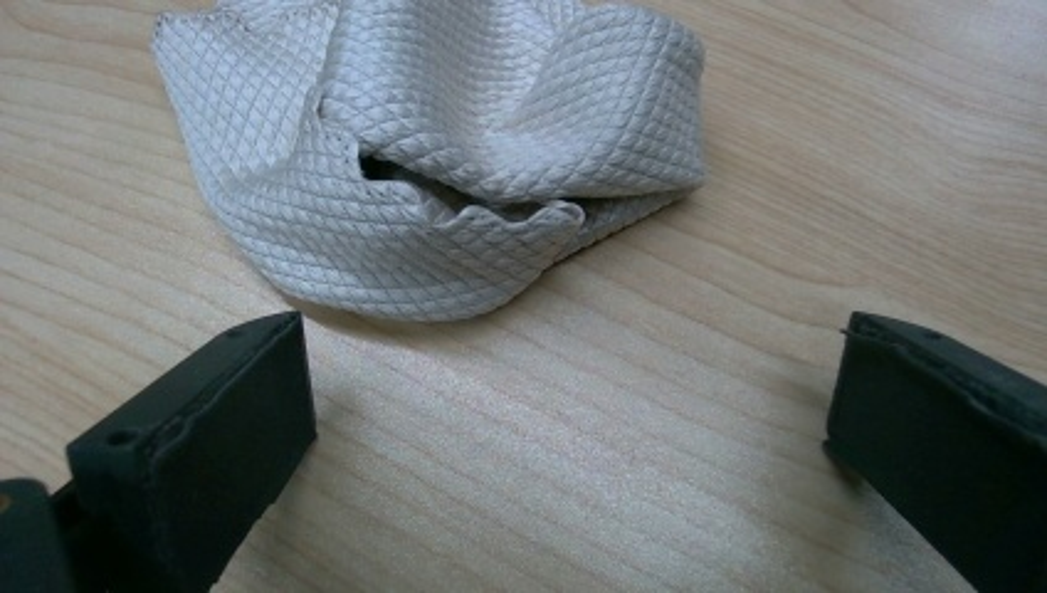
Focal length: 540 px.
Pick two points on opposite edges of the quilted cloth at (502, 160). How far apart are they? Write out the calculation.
Physical size ~ 10.5 cm
Opposite edges: (191, 160), (700, 160)
Apparent size = 700 - 191 = 509 px
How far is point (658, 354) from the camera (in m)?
0.104
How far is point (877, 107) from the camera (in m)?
0.131
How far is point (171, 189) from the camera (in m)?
0.120
